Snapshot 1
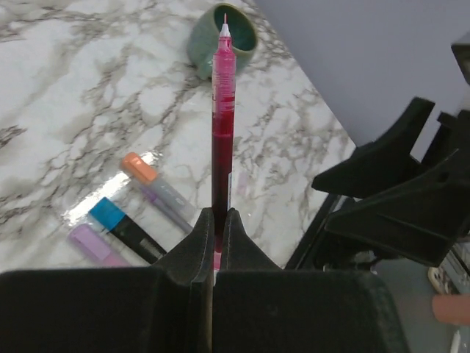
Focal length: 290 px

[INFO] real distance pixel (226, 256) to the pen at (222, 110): 6.3 cm.
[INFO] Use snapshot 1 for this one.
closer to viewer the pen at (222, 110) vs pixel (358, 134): The pen at (222, 110).
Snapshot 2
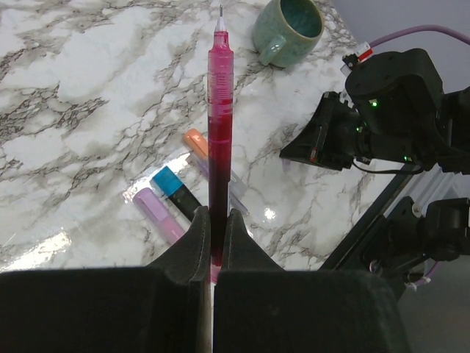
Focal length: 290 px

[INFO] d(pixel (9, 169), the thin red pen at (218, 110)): 31.2 cm.
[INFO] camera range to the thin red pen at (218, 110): 10.7 cm.
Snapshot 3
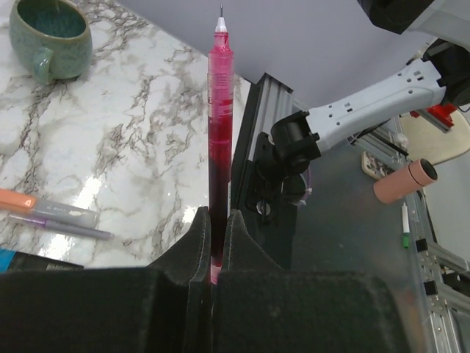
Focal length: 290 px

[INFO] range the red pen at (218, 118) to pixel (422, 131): 183.2 cm.
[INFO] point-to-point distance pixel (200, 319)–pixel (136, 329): 3.2 cm.
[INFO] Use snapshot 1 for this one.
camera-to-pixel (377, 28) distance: 59.8 cm.
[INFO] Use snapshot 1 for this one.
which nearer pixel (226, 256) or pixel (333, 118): Pixel (226, 256).
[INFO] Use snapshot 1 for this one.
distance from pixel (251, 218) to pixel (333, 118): 37.8 cm.
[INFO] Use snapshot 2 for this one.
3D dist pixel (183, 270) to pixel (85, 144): 33.0 cm.
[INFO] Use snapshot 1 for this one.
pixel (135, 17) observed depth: 45.2 cm.
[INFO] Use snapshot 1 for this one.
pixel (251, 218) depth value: 46.5 cm.
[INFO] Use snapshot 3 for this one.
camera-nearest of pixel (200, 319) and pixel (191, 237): Pixel (200, 319).
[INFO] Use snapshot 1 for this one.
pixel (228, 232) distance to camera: 10.6 cm.
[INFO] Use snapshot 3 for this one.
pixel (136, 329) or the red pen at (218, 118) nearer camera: Pixel (136, 329).
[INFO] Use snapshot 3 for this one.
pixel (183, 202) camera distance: 46.9 cm.
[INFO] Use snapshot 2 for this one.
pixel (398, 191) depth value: 59.2 cm.
